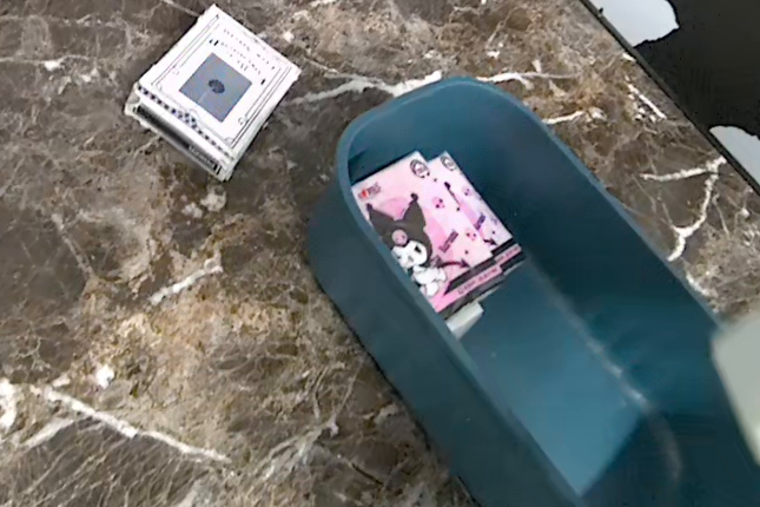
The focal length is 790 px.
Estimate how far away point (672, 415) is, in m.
0.442
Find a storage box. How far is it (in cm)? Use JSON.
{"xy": [514, 436], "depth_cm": 32.6}
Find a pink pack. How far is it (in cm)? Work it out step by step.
Pixel: (444, 230)
Opposite edges: (390, 163), (486, 290)
Apparent span = sqrt((486 - 390)^2 + (290 - 163)^2) = 159 px
Real span ≈ 7.4 cm
Depth = focal length * real span / apparent span = 790 * 7.4 / 159 = 36.8 cm
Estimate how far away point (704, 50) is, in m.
0.743
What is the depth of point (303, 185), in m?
0.450
